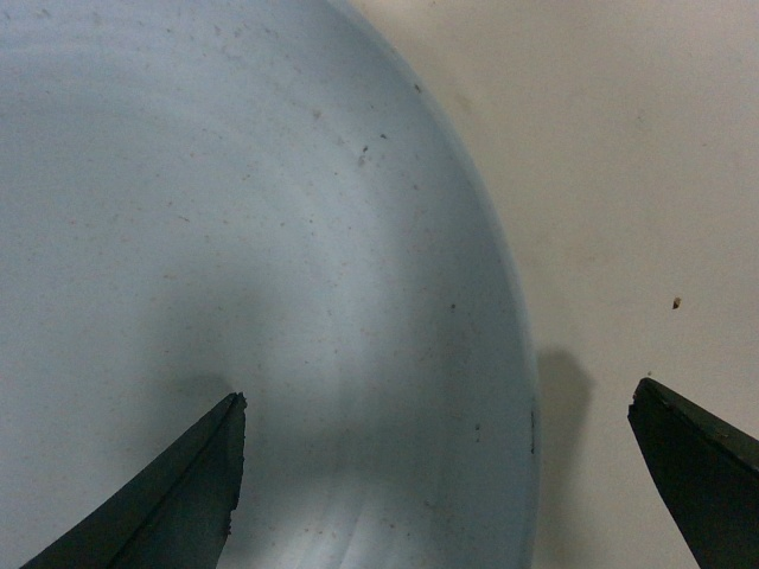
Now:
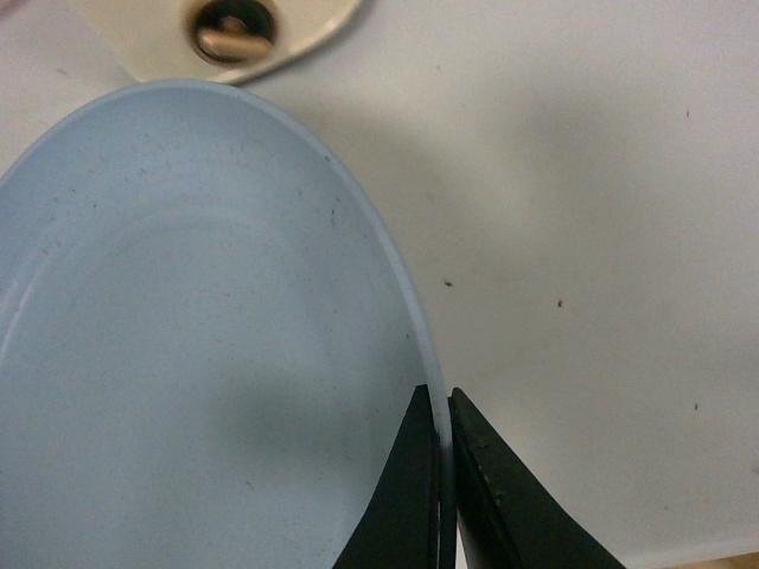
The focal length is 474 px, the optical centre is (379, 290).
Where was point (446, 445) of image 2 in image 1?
on the gripper
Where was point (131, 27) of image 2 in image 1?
out of view
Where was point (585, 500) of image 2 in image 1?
out of view
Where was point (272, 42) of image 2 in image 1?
out of view
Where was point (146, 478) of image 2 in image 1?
out of view
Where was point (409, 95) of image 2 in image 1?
out of view
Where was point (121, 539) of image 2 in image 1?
out of view
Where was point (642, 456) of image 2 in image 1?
out of view
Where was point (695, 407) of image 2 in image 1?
out of view
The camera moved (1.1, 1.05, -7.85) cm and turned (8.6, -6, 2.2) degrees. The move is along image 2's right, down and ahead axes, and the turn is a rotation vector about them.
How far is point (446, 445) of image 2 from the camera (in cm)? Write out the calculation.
Match in image 1: it moves with the camera, so can't triangulate
Depth ≈ 8.1 cm
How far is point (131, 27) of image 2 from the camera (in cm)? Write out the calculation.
Match in image 1: out of view, so can't triangulate
Depth ≈ 18.2 cm
